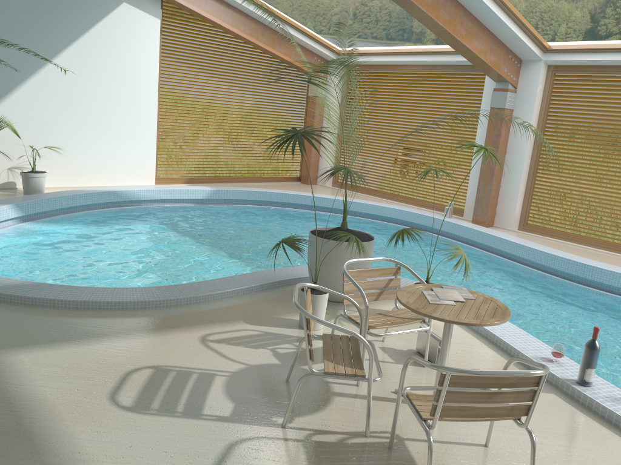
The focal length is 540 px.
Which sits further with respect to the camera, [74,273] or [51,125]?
[51,125]

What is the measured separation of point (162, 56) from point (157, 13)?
0.97 meters

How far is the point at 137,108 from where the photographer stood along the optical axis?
34.6 ft

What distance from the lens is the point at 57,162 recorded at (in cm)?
976

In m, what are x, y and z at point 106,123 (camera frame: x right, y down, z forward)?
(-3.87, -2.08, 10.20)

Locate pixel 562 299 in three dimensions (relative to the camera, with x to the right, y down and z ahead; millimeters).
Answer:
(3271, 870, 6981)

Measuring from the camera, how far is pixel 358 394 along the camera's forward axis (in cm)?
357

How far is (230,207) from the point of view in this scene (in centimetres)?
1097

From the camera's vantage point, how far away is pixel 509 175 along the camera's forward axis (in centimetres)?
996

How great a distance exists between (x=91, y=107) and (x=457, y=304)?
28.6 feet

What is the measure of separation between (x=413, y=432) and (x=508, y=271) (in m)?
5.48

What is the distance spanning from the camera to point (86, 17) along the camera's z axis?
31.3ft

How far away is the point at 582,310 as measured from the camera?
21.7 ft

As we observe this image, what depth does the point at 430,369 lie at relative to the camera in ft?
13.2

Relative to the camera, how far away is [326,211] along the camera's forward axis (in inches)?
453

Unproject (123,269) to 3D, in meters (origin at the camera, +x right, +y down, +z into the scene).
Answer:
(-2.25, 0.44, 6.48)

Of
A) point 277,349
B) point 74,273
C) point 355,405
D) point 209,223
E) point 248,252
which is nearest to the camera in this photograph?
point 355,405

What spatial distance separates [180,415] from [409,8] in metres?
6.52

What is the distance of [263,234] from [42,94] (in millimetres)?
4600

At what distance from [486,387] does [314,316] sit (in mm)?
949

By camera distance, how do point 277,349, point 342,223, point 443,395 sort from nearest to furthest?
point 443,395
point 277,349
point 342,223

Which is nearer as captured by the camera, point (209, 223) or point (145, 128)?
point (209, 223)

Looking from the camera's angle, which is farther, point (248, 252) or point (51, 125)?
point (51, 125)
